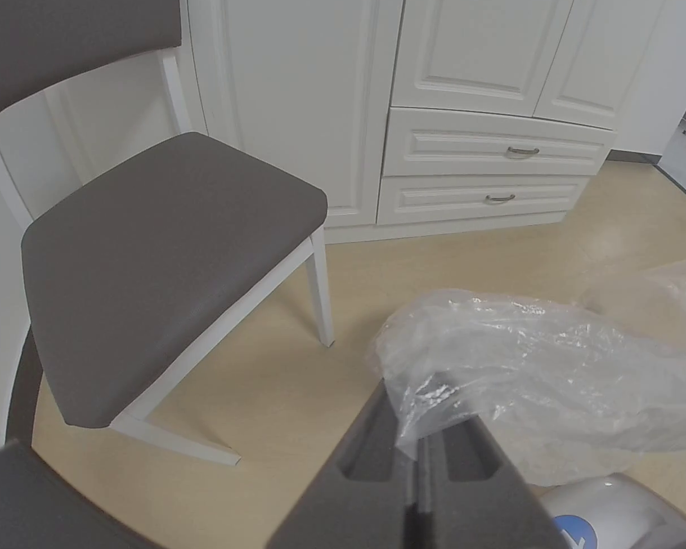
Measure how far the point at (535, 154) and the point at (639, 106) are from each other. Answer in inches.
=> 58.2
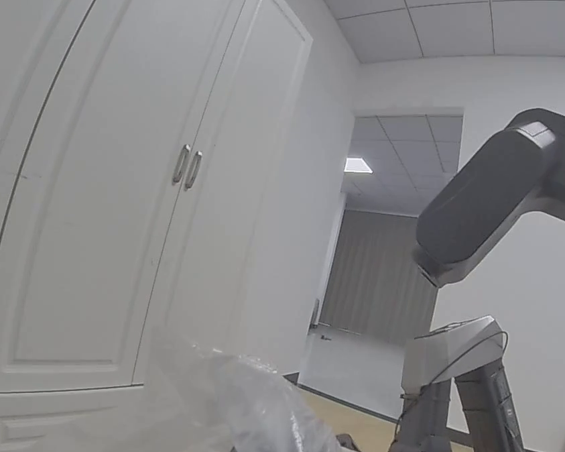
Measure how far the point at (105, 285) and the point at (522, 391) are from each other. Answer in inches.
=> 91.3
